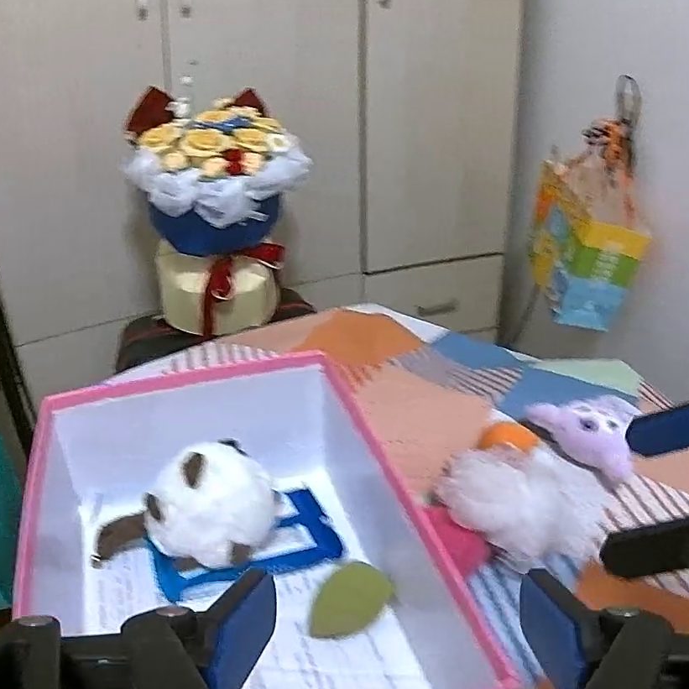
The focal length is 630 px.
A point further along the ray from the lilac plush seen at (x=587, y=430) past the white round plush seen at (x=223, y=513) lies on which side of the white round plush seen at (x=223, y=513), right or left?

left

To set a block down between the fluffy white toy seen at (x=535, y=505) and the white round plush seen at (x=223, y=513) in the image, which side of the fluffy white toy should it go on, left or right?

left

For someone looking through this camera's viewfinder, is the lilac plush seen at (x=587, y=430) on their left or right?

right

